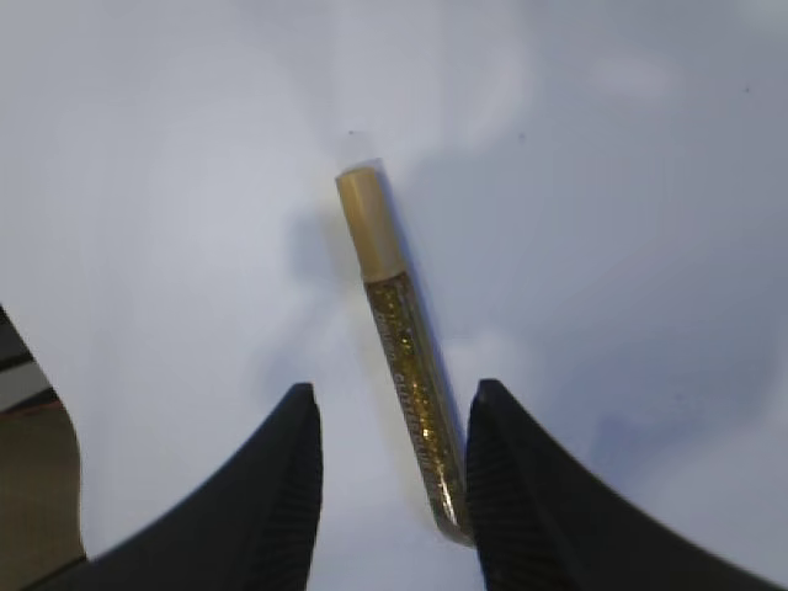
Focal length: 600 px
Q1. How far is the colored glue near (406, 357) from me, looking through this camera? A rough figure will do.
A1. The camera is 18 cm from the colored glue near (406, 357).

